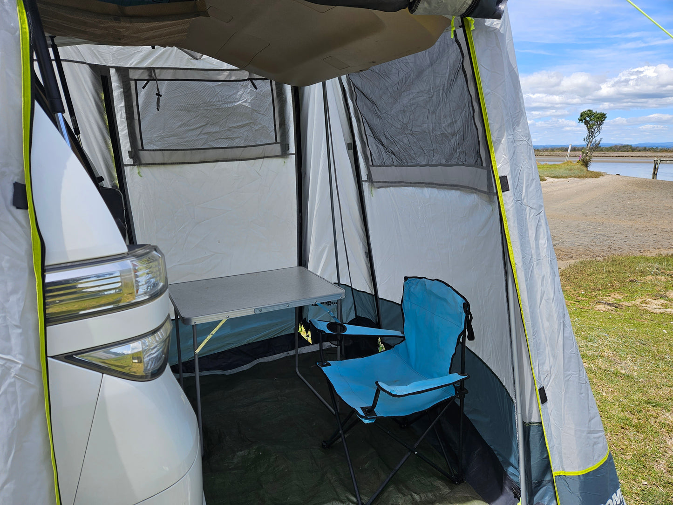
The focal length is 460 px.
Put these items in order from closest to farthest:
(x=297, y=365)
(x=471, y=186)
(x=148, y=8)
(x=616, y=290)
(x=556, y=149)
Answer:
(x=148, y=8) < (x=471, y=186) < (x=297, y=365) < (x=616, y=290) < (x=556, y=149)

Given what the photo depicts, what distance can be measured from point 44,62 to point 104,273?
0.52 meters

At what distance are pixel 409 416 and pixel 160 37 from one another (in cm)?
200

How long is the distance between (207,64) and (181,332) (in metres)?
1.59

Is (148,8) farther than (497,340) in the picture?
No

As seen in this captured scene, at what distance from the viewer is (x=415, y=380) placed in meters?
2.15

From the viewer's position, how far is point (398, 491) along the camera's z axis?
75.5 inches

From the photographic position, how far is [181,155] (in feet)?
8.81

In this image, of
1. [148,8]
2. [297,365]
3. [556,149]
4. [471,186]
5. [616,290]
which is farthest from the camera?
[556,149]

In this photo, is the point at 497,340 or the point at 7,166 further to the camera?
the point at 497,340

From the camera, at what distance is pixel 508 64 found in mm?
1531

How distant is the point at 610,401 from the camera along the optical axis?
8.40 ft

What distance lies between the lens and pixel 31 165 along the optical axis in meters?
0.87

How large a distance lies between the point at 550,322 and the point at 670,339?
2573 mm

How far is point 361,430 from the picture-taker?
2342mm

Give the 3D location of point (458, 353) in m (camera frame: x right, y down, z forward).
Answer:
(0.57, 0.47, 2.16)

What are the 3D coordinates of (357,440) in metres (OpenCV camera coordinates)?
(0.10, 0.92, 2.26)

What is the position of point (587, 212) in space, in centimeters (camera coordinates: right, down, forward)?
(651, -105, 1206)

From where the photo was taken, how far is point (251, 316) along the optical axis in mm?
3059

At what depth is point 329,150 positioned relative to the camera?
295 centimetres

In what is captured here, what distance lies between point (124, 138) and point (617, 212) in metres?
12.4

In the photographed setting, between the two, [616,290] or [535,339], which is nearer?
[535,339]

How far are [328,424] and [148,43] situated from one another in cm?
194
